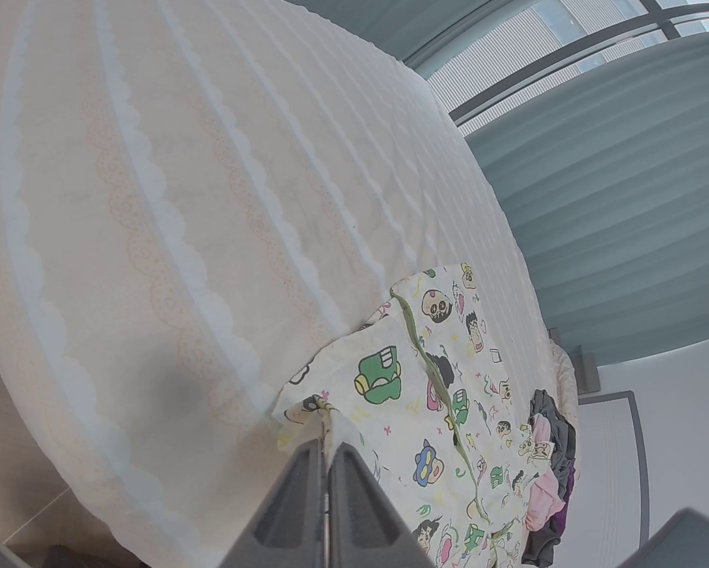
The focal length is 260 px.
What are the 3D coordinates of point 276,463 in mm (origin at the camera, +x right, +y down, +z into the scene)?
(-41, 97, 117)

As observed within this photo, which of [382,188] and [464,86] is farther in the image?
[464,86]

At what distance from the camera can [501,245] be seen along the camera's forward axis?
827mm

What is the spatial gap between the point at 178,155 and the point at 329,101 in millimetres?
250

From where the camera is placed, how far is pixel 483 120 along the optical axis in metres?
1.327

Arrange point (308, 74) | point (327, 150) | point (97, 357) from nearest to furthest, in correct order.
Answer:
point (97, 357) → point (327, 150) → point (308, 74)

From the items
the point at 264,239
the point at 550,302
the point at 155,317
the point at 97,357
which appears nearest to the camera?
the point at 97,357

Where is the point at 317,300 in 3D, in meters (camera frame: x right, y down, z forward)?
(-0.026, 0.012, 0.182)

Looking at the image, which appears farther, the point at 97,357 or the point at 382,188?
the point at 382,188

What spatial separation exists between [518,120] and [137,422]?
1.791 meters

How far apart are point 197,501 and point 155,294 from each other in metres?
0.105

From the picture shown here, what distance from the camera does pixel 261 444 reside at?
0.117m

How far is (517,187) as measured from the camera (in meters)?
1.341

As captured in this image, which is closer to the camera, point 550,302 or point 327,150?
point 327,150

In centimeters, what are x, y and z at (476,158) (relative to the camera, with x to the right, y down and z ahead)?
(71.8, -73.7, 140.9)

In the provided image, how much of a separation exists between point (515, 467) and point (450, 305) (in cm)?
37.7

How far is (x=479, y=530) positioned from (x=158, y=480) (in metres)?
0.392

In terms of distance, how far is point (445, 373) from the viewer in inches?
10.56

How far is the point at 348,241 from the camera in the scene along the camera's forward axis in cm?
23.2

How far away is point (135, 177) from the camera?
11.2 cm

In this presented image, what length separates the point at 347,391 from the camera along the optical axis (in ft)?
0.563

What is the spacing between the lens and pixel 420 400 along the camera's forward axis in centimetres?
22.3

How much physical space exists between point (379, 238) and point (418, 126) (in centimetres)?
46.9
